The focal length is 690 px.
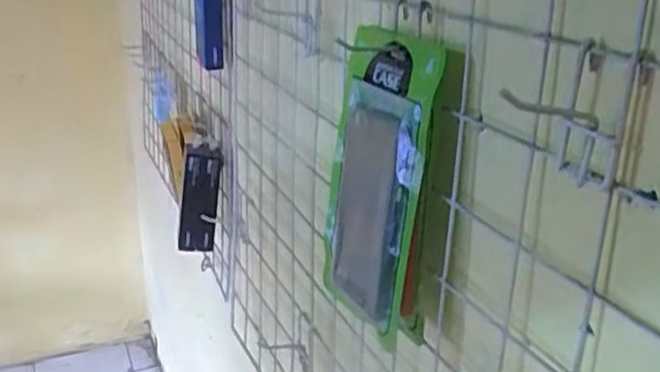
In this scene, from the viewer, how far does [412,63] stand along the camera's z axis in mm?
454

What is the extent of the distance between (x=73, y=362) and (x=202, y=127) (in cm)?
139.4

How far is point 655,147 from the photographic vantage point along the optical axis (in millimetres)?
308

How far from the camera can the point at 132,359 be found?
2.267 m

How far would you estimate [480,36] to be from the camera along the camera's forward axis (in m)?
0.411

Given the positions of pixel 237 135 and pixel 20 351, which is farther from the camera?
pixel 20 351

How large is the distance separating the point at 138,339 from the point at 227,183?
1466mm

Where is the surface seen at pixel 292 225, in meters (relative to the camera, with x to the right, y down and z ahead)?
(-0.042, 0.044, 0.770)

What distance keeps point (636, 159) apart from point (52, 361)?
2200 mm

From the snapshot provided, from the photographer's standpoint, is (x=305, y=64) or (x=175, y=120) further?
(x=175, y=120)

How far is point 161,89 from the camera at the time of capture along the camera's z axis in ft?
4.621

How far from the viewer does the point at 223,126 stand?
107.0cm

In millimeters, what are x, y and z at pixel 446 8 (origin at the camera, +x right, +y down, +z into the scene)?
(76, -116, 453)

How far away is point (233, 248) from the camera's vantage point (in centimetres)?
103.9

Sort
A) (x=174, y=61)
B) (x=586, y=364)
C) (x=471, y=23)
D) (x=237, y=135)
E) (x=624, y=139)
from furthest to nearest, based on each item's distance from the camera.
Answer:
(x=174, y=61) > (x=237, y=135) > (x=471, y=23) > (x=586, y=364) > (x=624, y=139)

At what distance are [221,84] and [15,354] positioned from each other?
1553 mm

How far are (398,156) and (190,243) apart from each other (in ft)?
2.084

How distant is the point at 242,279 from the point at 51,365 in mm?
1464

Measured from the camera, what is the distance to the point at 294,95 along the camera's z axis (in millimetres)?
740

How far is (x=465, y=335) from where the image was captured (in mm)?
485

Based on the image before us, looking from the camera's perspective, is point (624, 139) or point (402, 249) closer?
point (624, 139)

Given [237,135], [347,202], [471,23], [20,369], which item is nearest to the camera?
[471,23]

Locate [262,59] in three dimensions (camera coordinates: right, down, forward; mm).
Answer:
(-80, -150, 824)
